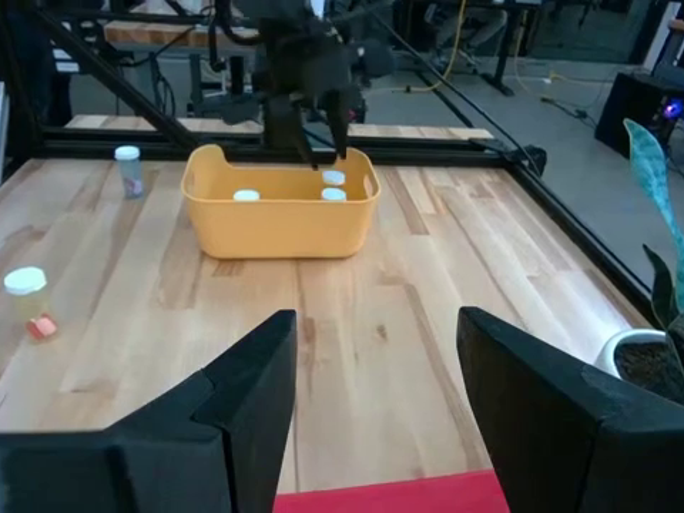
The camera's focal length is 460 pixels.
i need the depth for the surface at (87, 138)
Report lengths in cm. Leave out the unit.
69.0
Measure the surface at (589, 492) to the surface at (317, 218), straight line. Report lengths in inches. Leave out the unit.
16.1
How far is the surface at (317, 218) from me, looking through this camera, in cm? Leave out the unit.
46.2
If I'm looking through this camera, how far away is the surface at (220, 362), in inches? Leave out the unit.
3.0
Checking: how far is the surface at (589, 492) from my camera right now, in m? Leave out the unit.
0.062
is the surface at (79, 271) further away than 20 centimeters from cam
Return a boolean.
true
